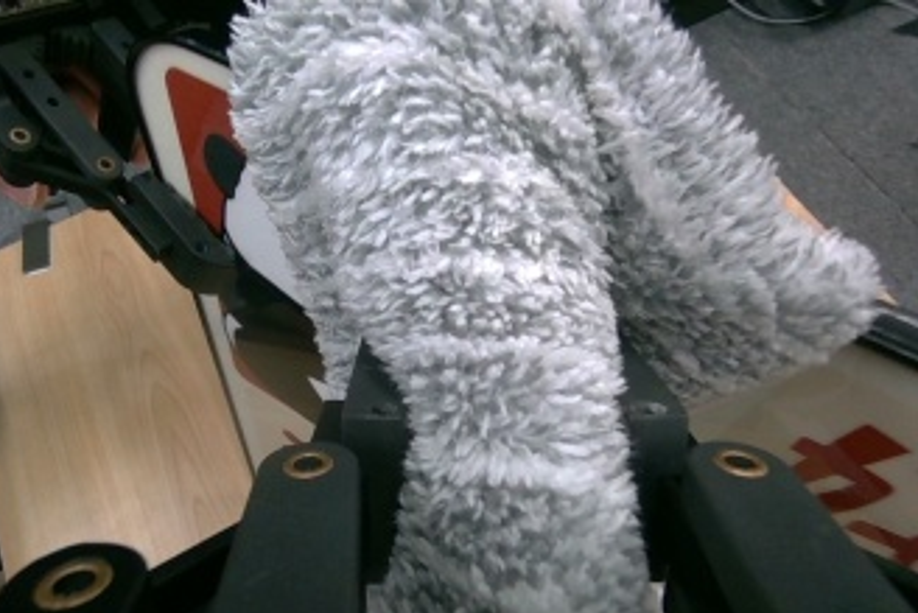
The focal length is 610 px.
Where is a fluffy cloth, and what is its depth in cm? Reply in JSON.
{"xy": [516, 183], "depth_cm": 7.8}
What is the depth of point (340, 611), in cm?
5.1
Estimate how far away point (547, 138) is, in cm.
7.9
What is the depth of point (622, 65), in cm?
7.8
